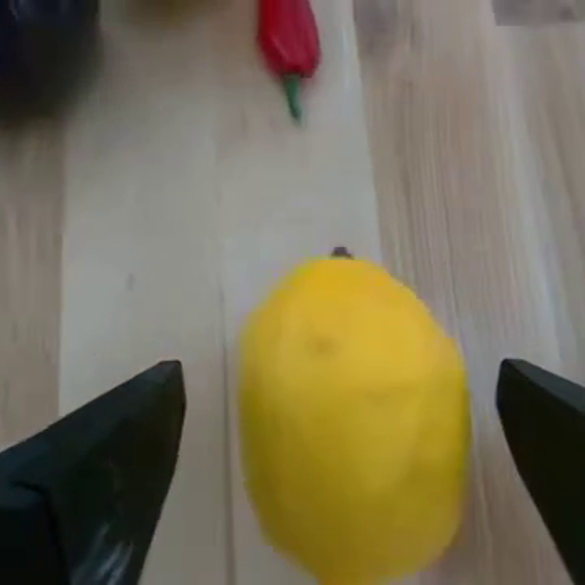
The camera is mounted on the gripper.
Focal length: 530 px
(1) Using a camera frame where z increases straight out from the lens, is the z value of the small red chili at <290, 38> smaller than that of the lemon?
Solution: no
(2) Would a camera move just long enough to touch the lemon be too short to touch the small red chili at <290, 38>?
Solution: yes
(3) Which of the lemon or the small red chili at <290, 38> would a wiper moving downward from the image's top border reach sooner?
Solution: the small red chili
